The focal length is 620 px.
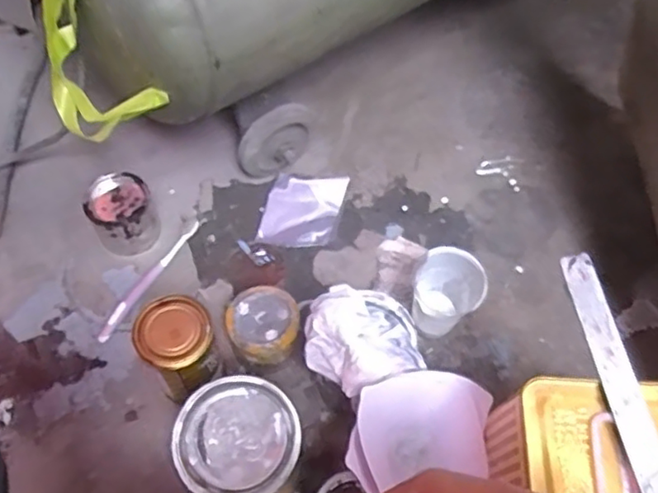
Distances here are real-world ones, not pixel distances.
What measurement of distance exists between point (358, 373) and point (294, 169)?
360mm

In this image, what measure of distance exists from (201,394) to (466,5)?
29.35 inches

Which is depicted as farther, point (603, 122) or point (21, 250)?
point (603, 122)

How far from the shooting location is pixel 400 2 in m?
0.652

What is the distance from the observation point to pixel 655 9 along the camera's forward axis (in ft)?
2.129

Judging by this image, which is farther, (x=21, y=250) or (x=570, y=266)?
(x=21, y=250)

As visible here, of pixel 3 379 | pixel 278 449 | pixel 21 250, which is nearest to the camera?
pixel 278 449

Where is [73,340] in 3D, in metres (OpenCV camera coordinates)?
(-0.292, 0.107, 0.711)

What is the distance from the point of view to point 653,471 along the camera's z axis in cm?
41.3

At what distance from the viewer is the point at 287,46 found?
58.6cm

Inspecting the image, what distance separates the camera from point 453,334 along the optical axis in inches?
28.54

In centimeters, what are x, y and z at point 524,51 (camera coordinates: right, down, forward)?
(30.1, -30.0, 96.0)

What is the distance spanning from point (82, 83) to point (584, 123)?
67.1 centimetres

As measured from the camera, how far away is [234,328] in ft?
2.103

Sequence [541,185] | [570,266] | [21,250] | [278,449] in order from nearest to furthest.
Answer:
[570,266], [278,449], [21,250], [541,185]

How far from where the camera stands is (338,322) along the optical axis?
56.3 cm

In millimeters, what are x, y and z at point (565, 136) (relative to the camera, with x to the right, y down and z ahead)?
(334, -156, 882)

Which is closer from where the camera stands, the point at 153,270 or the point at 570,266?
the point at 570,266

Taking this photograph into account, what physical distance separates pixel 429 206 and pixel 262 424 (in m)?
0.392

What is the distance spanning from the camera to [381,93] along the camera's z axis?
877 millimetres

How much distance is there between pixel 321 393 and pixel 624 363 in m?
0.333

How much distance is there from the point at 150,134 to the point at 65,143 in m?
0.108

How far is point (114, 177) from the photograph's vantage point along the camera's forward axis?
0.736 m
